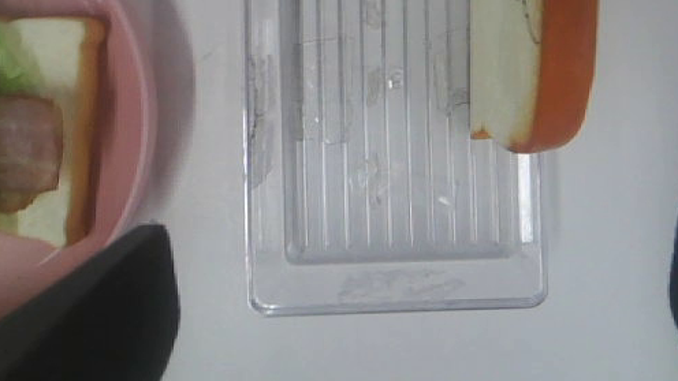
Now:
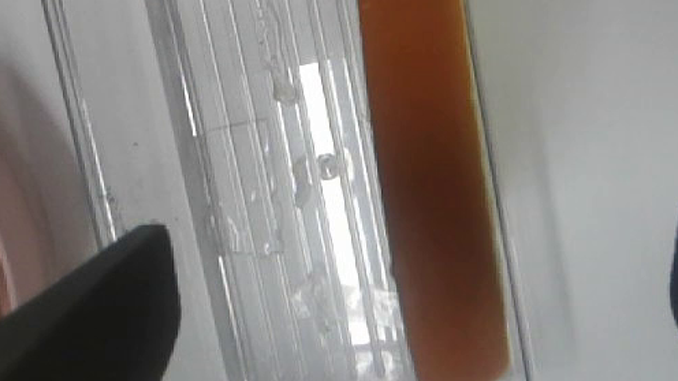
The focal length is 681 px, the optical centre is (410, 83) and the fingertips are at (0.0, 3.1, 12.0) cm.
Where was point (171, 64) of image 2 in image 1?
out of view
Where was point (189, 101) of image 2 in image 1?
[295, 18]
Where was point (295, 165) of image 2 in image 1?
[370, 75]
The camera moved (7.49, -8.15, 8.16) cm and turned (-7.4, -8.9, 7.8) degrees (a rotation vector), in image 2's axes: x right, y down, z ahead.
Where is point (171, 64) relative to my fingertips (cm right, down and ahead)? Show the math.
Same point in image 1: out of view, so can't triangulate
Estimated depth ≈ 26.6 cm
Right of the camera = (x − centre x) × depth ÷ focal length = (171 − 410) × 26.6 ÷ 681 = -9.3 cm
Down from the camera = (y − centre y) × depth ÷ focal length = (64 − 83) × 26.6 ÷ 681 = -0.7 cm
Offset = (right, down, depth) − fingertips = (-9.3, -0.7, 26.6) − (0.0, 3.1, 12.0) = (-9.3, -3.8, 14.6) cm
Would closing now pinch that exact spot? no
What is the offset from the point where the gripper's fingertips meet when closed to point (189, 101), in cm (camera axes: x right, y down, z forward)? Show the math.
Same point in image 1: (295, 18)
Lens distortion: small
With the camera's turn undone = (295, 18) rotated by (7.4, 8.9, -7.8) degrees = (387, -61)
Parallax in x = 387 − 189 = 198 px
Pixels from centre = 387 − 410 = -23 px
Depth = (focal length × move right − pixels from centre × move ahead) ÷ parallax = (681 × 7.49 − (-23) × 8.16) ÷ 198 = (5100.69 − (-187.68)) ÷ 198 = 5288.37 ÷ 198 = 26.7 cm
Right of the camera = (x − centre x) × depth ÷ focal length = (189 − 410) × 26.7 ÷ 681 = -8.7 cm
Down from the camera = (y − centre y) × depth ÷ focal length = (101 − 83) × 26.7 ÷ 681 = 0.7 cm
Offset = (right, down, depth) − fingertips = (-8.7, 0.7, 26.7) − (0.0, 3.1, 12.0) = (-8.7, -2.4, 14.7) cm
Would closing now pinch that exact spot? no
